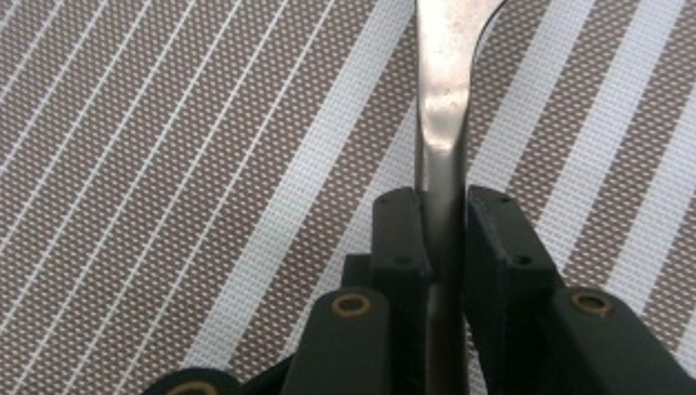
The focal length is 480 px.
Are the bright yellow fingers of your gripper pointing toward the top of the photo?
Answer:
They do point toward the top, but they are black rather than bright yellow.
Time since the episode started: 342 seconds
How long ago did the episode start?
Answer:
The episode started 342 seconds ago.
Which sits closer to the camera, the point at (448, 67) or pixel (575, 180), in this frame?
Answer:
The point at (448, 67) sits closer.
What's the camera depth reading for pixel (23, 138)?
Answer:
Its depth is about 15.2 cm.
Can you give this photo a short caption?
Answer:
Gripper above a striped woven surface
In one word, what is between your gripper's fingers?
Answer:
Utensil
